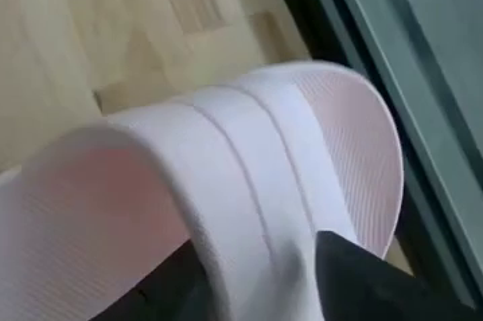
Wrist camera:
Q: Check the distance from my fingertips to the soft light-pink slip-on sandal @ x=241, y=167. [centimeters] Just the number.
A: 2.2
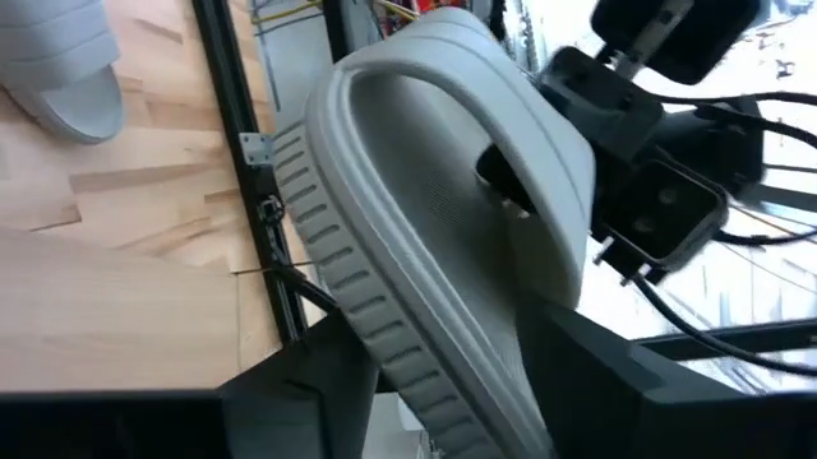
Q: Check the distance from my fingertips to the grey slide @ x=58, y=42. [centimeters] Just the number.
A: 39.2
